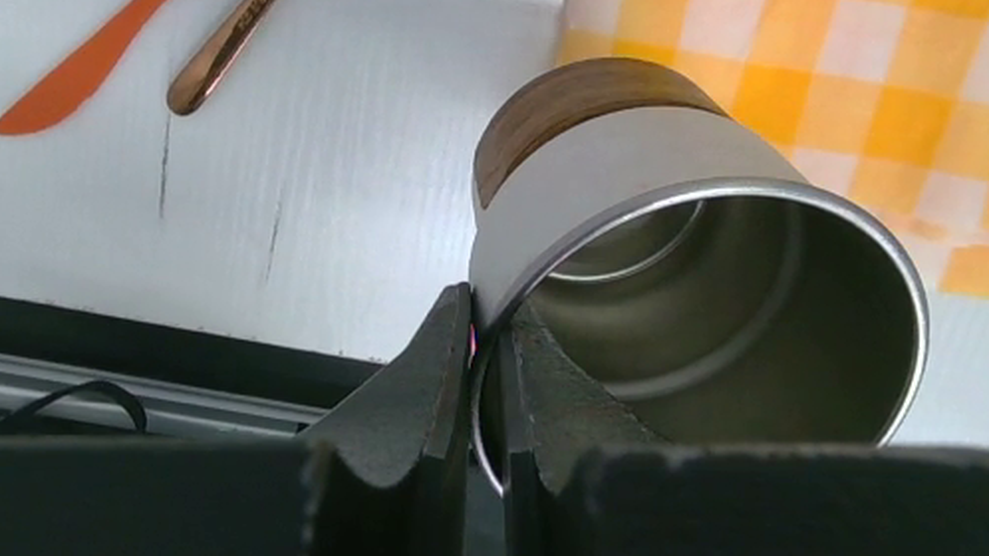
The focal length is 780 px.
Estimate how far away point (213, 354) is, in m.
0.30
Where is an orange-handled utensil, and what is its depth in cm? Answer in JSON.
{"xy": [74, 82], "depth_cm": 25.7}
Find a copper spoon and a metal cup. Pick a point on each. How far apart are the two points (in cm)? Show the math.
Copper spoon: at (201, 76), depth ≈ 25.7 cm
Metal cup: at (739, 304), depth ≈ 17.3 cm
Offset across the image ≈ 16.5 cm
Depth offset = 25.7 − 17.3 = 8.4 cm
Straight-line distance = √(offset across the image² + depth offset²) = √(16.5² + 8.4²) = 18.5 cm
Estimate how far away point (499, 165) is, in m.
0.16
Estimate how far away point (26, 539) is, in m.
0.03
